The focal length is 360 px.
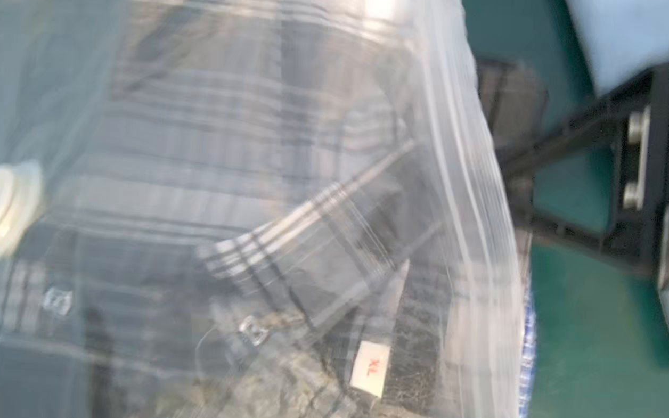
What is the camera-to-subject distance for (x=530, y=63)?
0.224 m

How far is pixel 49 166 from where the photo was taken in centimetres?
22.0

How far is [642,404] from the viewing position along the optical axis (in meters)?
0.175

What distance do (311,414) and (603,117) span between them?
0.173m

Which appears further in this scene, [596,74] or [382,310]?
[596,74]

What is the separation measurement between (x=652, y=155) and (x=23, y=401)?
0.939 feet

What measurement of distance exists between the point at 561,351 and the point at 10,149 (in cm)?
32.2

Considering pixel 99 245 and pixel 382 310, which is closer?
pixel 382 310

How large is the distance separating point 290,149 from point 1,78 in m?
0.163

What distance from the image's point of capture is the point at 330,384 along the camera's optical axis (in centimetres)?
17.1

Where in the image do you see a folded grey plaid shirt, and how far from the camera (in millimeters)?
(228, 147), 214 millimeters

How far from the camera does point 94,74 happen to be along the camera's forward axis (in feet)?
0.760

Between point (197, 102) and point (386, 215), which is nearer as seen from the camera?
point (386, 215)

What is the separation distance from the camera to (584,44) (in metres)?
0.218

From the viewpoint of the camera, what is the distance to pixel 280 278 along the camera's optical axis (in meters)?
0.189

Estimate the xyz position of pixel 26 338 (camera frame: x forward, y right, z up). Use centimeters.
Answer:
(20.1, -15.0, -6.1)

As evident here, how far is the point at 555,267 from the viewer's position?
0.195 meters

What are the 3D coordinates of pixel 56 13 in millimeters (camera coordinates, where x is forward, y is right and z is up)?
(242, -155, 103)
